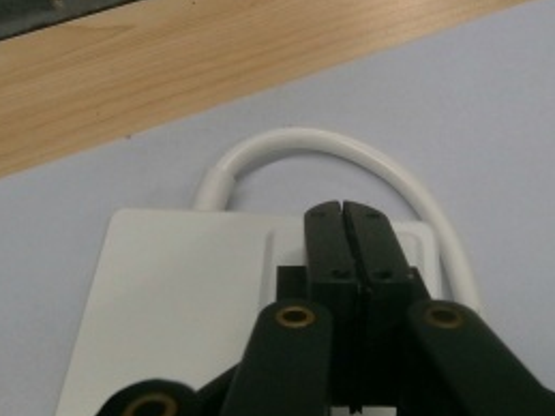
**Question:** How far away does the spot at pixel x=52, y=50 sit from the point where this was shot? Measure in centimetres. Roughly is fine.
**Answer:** 22 cm.

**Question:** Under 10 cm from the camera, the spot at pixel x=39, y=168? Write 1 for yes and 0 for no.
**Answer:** 0

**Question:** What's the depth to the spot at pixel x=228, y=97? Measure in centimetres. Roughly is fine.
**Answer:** 20 cm.

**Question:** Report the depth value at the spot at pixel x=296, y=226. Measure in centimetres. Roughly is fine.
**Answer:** 12 cm.

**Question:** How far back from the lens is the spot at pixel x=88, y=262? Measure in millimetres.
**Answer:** 146 mm.

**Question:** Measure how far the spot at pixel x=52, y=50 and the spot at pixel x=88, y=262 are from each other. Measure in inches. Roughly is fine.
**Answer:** 5 in.

